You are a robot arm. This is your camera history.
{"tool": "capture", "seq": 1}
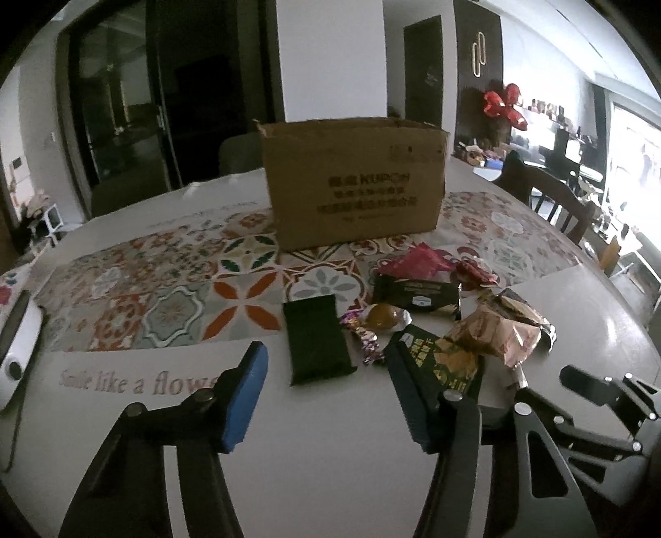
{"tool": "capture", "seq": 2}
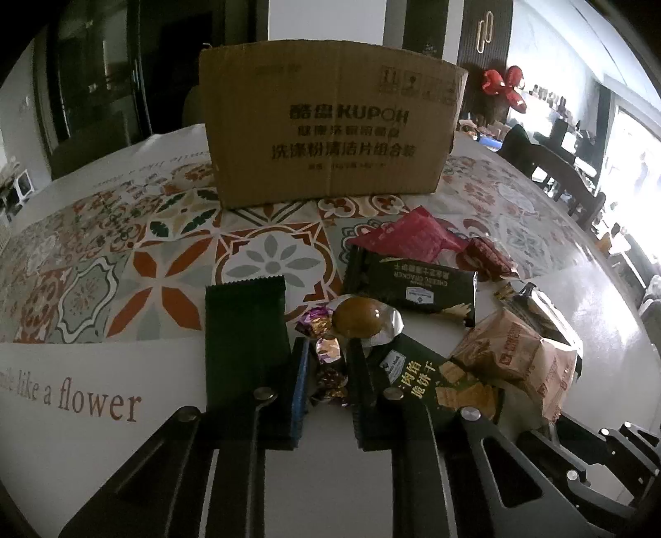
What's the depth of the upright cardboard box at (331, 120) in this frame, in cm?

Around 17.5 cm

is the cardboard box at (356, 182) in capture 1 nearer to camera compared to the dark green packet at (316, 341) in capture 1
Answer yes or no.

No

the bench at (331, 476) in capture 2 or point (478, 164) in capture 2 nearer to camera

The bench at (331, 476) in capture 2

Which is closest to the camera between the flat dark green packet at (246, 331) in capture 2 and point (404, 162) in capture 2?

The flat dark green packet at (246, 331) in capture 2

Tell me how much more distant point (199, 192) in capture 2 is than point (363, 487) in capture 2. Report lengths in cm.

Around 16.0 cm

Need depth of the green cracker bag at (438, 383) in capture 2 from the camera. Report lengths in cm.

Around 11.5 cm

